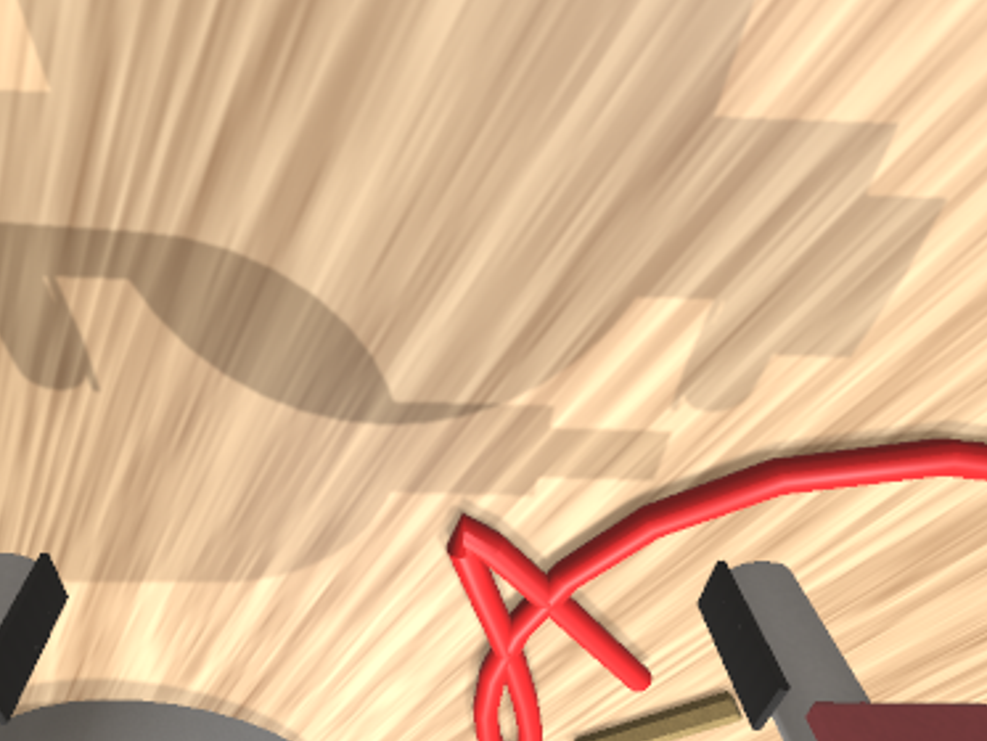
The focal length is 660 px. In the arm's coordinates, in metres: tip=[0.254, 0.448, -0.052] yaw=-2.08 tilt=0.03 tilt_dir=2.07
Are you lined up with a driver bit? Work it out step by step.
Driver bit: at (657, 729)
Where the gripper would land: (390, 446)
Gap right in the image ≈ 0.069 m
Gap up in the image ≈ -0.087 m
Image right, in the arm's axes = (cos(yaw), sin(yaw)) = (cos(-2.08), sin(-2.08)) = (-0.487, -0.873)
Image up, in the arm's axes = (-sin(yaw), cos(yaw)) = (0.873, -0.487)
Move = gap right × image right + gap up × image up = 0.069 × (-0.487, -0.873) + (-0.087) × (0.873, -0.487) = (-0.110, -0.018) m
New position = tip + move = (0.254, 0.448) + (-0.110, -0.018) = (0.144, 0.430) m
Distance to move = √((-0.110)² + (-0.018)²) = 0.111 m
Lined up (within 0.02 m)? 0.111 ≥ 0.02, so no
